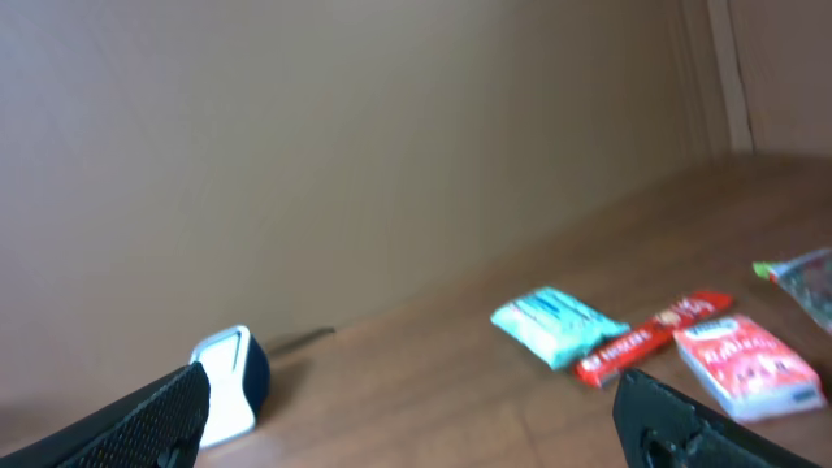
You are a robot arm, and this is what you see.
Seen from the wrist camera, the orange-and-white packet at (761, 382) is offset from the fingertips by 0.220 meters right.
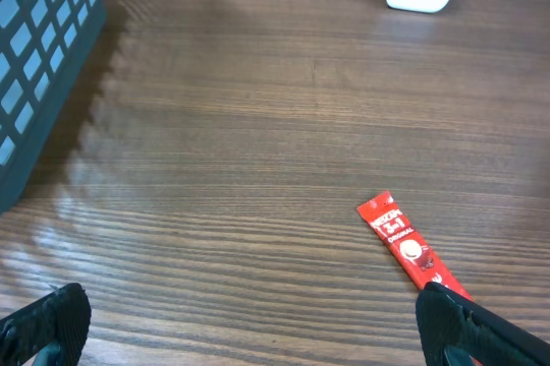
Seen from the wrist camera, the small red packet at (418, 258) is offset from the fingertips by 0.132 meters right.
